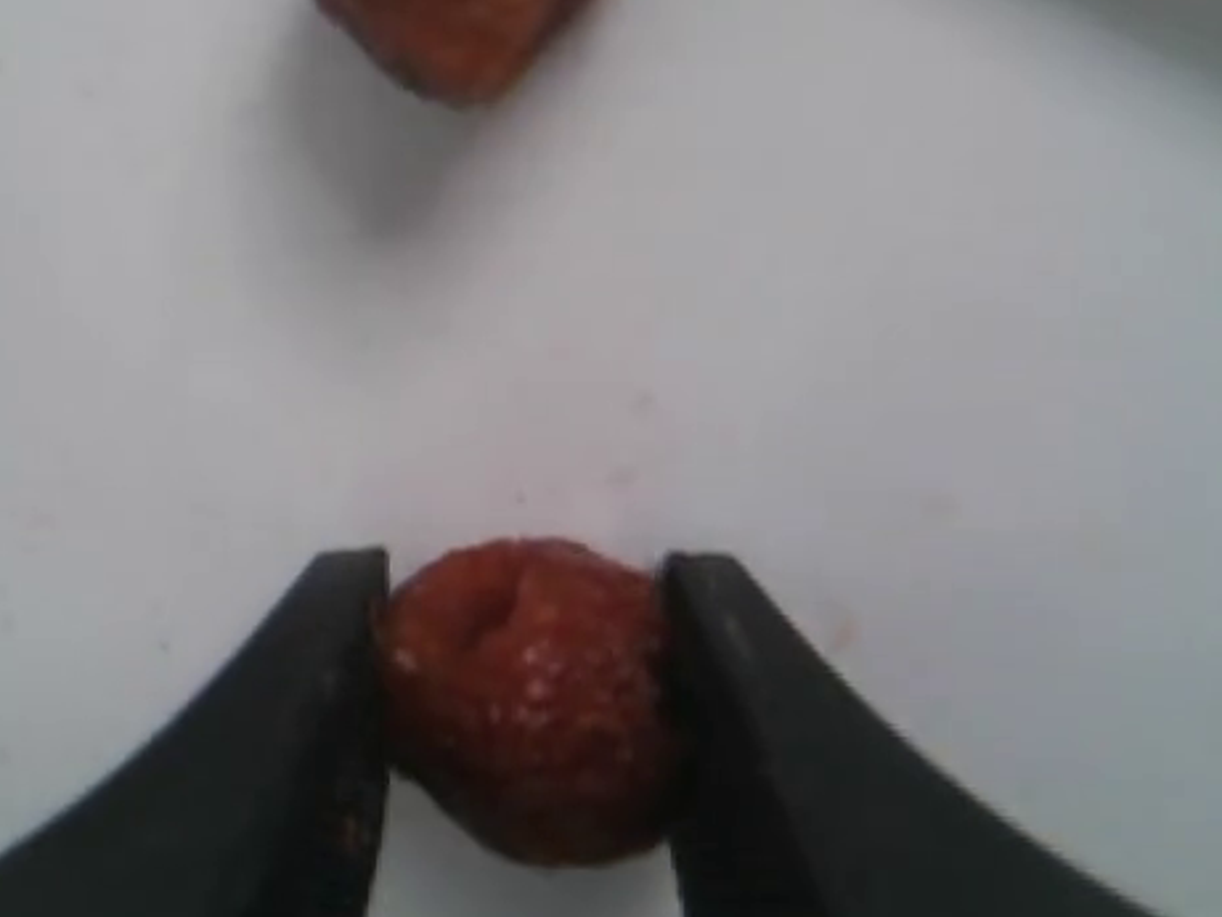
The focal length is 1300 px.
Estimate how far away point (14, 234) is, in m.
0.12
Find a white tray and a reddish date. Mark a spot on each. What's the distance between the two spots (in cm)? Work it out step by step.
White tray: pixel (952, 335), depth ≈ 11.0 cm
Reddish date: pixel (534, 698), depth ≈ 9.8 cm
Difference in the image plane ≈ 4.4 cm
Depth difference = 11.0 − 9.8 = 1.2 cm
Distance = √(difference in the image plane² + depth difference²) = √(4.4² + 1.2²) = 4.6 cm
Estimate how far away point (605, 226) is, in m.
0.11
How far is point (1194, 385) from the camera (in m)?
0.11
